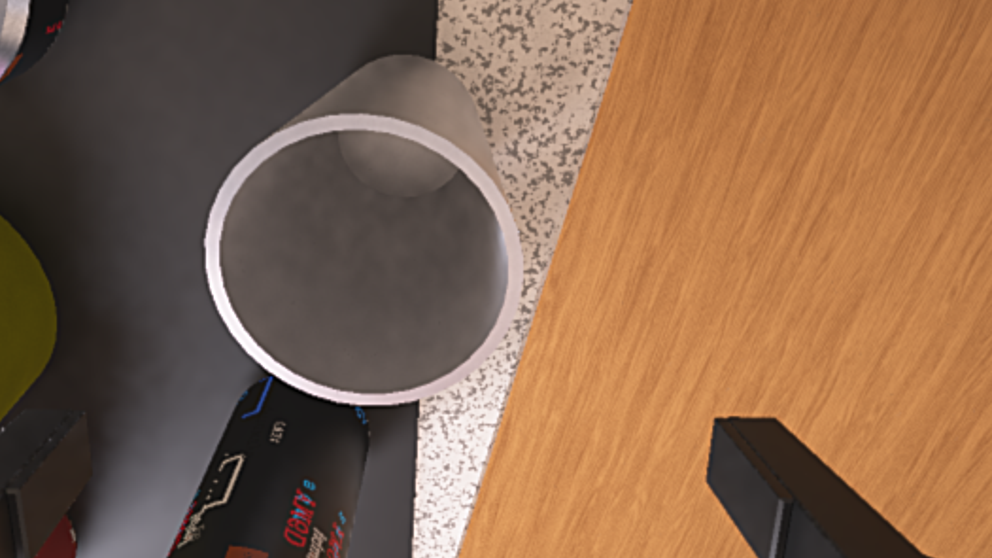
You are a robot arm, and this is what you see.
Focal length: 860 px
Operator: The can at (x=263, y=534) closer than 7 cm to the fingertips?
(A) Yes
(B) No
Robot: B
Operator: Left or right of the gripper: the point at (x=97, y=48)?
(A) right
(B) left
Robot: B
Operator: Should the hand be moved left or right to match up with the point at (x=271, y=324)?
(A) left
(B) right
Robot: A
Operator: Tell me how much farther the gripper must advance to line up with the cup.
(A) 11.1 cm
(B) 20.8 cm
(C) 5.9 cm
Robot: A
